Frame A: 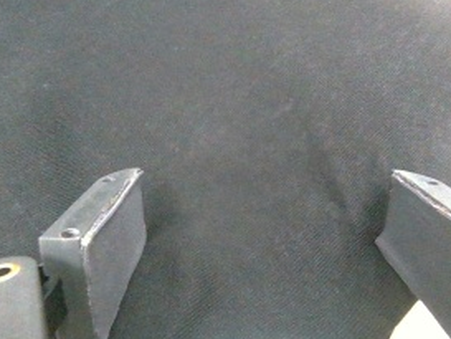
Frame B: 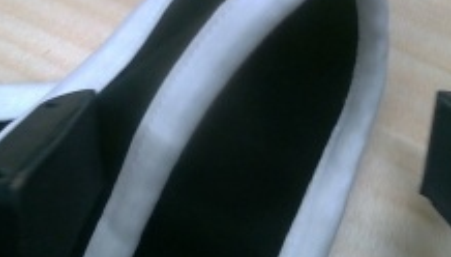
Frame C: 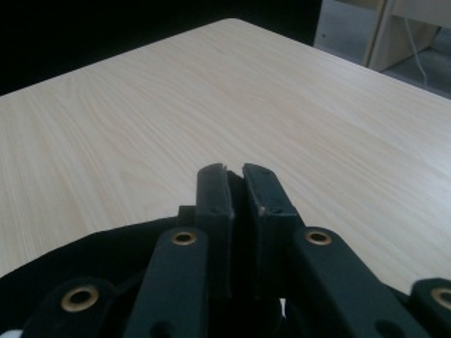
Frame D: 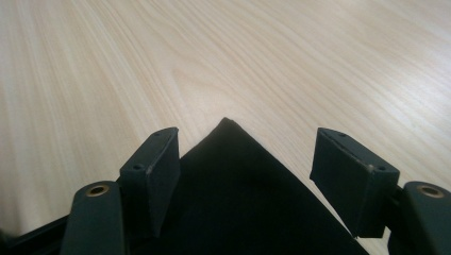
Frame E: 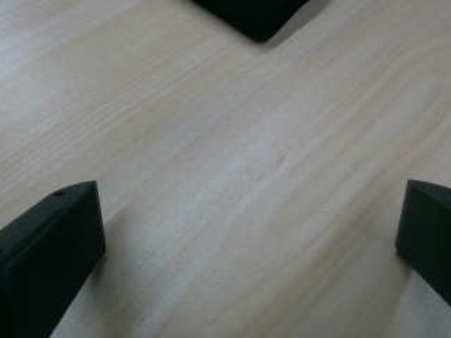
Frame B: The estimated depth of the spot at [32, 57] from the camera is 147 mm.
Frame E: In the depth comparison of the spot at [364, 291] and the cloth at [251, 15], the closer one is the spot at [364, 291].
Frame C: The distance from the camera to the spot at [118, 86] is 427 mm.
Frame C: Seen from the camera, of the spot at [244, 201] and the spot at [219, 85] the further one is the spot at [219, 85].
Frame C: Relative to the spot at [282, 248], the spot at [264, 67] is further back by 358 mm.
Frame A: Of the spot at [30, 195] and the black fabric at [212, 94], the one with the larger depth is the black fabric at [212, 94].
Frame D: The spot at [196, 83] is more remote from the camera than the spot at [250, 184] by 51 mm.
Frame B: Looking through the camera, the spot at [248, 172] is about 103 mm away.
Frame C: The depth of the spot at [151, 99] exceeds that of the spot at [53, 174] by 87 mm.
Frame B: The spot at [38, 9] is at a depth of 152 mm.
